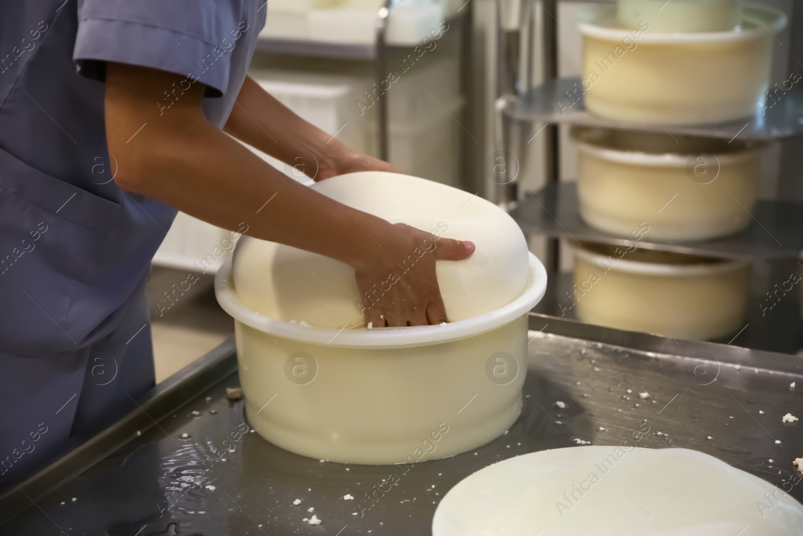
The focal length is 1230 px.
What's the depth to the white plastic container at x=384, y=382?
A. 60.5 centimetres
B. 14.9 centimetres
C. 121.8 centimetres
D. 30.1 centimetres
C.
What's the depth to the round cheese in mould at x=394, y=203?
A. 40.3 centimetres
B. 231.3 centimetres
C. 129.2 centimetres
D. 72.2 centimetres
C.
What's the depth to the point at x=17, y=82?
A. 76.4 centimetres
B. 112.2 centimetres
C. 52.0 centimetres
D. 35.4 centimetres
B.
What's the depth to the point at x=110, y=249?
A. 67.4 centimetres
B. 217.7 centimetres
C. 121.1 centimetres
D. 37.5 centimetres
C.
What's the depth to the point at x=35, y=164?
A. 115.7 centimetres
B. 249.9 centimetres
A.
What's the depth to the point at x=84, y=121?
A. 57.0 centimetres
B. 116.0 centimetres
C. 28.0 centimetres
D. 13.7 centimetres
B.
